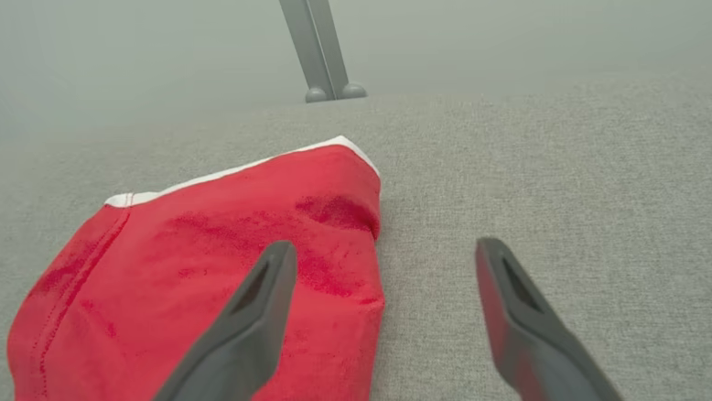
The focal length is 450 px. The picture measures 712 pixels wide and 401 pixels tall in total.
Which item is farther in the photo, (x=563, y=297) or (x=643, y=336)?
(x=563, y=297)

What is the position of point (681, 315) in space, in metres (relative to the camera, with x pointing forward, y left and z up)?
(0.197, -0.147, -0.052)

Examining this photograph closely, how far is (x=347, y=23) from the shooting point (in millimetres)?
689

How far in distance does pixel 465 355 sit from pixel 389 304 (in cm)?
4.7

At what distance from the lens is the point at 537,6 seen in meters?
0.612

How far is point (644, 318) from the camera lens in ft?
0.658

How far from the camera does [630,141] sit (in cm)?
29.4

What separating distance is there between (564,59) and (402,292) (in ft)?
1.815

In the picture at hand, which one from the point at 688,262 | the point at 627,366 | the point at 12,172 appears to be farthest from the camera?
the point at 12,172

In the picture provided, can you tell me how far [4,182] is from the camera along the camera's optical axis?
1.527 ft

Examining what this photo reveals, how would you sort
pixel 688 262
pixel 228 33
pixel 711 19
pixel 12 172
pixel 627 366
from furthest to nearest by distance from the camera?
pixel 228 33
pixel 711 19
pixel 12 172
pixel 688 262
pixel 627 366

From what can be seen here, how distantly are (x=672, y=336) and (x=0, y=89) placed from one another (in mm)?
1169

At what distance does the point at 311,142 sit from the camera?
379 mm

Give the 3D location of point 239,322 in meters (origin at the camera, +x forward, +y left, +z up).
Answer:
(0.083, 0.021, -0.022)

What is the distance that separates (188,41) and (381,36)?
0.322 m

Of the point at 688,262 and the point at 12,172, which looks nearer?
the point at 688,262

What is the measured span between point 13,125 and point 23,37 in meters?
0.255

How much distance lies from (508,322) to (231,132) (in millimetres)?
388

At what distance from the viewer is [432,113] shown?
382 millimetres

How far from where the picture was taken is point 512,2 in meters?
0.616

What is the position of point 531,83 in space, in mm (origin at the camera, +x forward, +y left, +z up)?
(399, -155, 103)

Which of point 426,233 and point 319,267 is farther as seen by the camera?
point 426,233

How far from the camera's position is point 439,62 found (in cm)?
69.8
